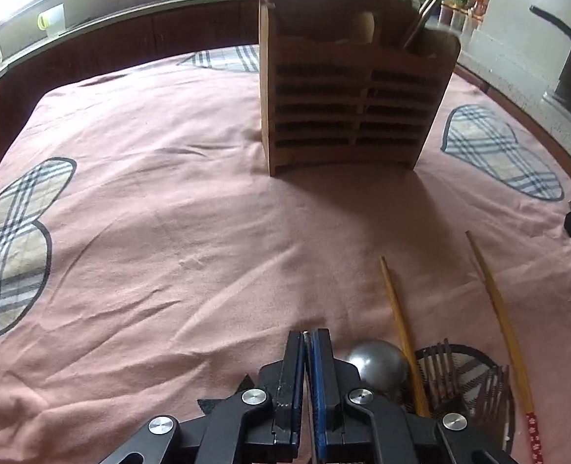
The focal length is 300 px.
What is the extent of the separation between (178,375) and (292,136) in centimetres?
18.2

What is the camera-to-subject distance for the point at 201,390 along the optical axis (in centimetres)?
13.6

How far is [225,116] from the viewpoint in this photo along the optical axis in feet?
1.000

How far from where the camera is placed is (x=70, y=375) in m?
0.131

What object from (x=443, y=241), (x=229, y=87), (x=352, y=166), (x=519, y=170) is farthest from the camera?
(x=229, y=87)

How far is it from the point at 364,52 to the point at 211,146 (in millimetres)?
158

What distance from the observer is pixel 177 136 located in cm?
28.0

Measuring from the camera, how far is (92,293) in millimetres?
168

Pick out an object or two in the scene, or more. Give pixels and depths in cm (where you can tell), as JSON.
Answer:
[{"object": "wooden utensil holder", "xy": [348, 102], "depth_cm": 20.8}, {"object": "pink tablecloth", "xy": [162, 244], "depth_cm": 19.6}, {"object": "metal spoon", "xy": [376, 361], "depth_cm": 15.0}, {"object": "kitchen counter", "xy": [106, 19]}]

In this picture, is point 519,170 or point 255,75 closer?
point 519,170

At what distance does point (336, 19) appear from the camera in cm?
19.6

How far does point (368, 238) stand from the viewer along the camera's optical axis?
207mm

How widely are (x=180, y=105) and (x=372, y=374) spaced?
33.9 cm

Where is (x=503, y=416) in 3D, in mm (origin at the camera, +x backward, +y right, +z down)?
(-125, 135, 111)

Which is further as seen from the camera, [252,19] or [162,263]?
[252,19]

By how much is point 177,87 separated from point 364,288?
35.7 centimetres

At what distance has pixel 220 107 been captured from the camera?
0.319 m

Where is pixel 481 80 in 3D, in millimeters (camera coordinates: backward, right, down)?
(-472, 394, -327)
